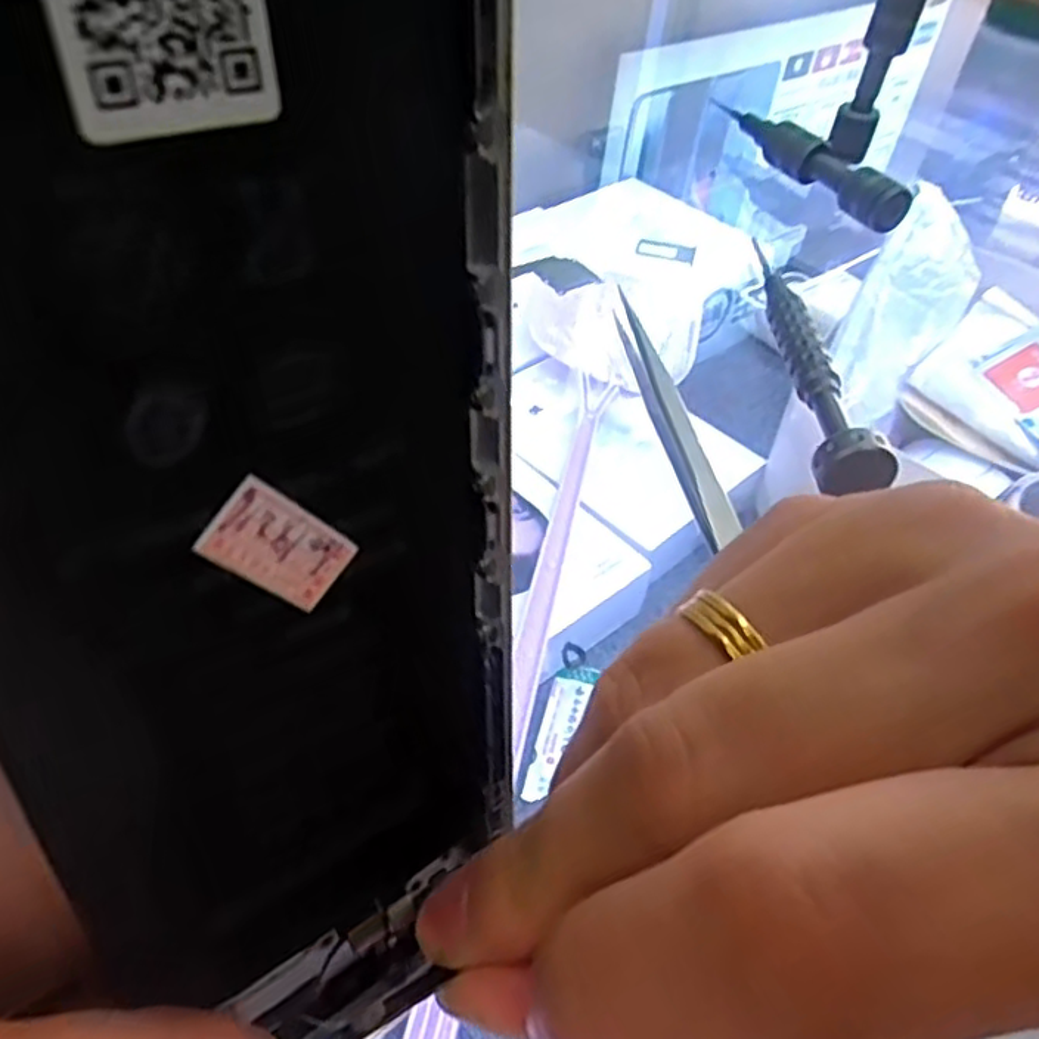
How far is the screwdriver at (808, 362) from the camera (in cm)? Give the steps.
Opposite edges: (752, 238), (829, 495)
Actual size across the line of sight: about 7.6 cm
Size in the image = sqrt((829 - 752)^2 + (495 - 238)^2) = 268 px
Focal length: about 850 px
Distance from the camera = focal length * actual size / size in the image = 850 * 7.6 / 268 = 24.1 cm
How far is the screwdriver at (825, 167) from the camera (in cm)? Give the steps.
Opposite edges: (714, 103), (907, 213)
Actual size across the line of sight: about 8.8 cm
Size in the image = sqrt((907 - 714)^2 + (213 - 103)^2) = 222 px
Distance from the camera = focal length * actual size / size in the image = 850 * 8.8 / 222 = 33.7 cm
